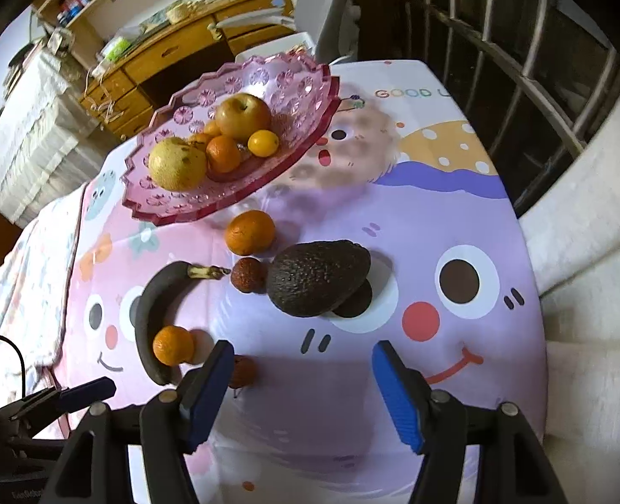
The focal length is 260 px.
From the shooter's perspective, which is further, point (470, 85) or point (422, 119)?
point (470, 85)

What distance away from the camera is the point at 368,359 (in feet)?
0.628

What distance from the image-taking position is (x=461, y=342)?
179 millimetres

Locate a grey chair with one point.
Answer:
[327, 24]

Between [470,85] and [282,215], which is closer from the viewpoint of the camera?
[282,215]

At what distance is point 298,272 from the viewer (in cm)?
17.6

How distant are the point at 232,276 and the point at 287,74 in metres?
0.263

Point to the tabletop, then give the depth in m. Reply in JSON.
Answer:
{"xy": [449, 206], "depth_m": 0.223}

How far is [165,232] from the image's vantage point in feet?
0.937

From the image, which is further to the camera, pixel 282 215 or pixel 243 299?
pixel 282 215

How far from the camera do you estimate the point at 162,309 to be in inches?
9.24

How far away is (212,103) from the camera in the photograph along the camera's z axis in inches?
12.32

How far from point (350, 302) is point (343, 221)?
0.076 metres

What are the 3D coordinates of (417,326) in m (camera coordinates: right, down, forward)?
(0.088, 0.060, 0.192)

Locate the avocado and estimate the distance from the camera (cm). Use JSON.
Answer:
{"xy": [317, 277], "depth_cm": 17.4}

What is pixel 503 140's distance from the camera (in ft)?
1.071

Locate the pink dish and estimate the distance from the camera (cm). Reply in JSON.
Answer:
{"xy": [302, 109], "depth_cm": 26.8}

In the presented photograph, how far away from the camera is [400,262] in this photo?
0.703ft

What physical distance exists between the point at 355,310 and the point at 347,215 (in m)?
0.089

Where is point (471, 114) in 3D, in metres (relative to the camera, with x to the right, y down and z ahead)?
(0.332, -0.294, 0.401)

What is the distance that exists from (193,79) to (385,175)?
1607 millimetres
